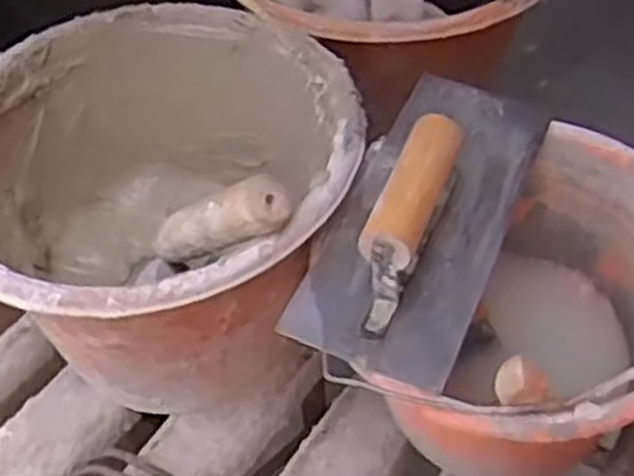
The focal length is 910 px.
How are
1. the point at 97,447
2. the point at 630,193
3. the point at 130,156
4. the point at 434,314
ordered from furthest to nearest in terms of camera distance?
the point at 130,156 > the point at 97,447 > the point at 630,193 > the point at 434,314

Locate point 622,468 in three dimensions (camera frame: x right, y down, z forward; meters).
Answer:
(0.216, 0.163, 0.628)

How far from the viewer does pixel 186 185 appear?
2.475ft

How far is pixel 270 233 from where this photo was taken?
519 mm

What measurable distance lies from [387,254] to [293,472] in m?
0.221

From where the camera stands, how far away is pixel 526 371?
1.438 ft

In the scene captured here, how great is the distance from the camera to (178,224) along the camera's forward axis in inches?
22.61

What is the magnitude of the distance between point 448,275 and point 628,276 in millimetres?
168

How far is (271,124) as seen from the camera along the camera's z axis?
73.2 cm

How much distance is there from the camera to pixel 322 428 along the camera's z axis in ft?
2.161

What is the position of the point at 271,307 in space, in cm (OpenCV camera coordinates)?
(-3.0, 4.5, 60.8)

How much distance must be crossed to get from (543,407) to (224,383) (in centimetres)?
25.0

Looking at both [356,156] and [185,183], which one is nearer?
[356,156]

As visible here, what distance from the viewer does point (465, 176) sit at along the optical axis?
0.587 m

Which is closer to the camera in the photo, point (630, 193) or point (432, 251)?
point (432, 251)

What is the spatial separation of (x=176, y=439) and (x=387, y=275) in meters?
0.244

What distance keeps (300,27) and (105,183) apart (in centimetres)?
20.0

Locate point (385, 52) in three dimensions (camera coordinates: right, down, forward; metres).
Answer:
(0.050, -0.135, 0.662)

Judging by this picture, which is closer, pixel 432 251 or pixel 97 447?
pixel 432 251

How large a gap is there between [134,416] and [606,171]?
1.263ft

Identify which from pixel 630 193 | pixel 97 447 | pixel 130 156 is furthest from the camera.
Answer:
pixel 130 156

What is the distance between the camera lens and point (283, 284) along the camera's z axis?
0.591 m

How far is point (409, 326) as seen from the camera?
51.5 cm
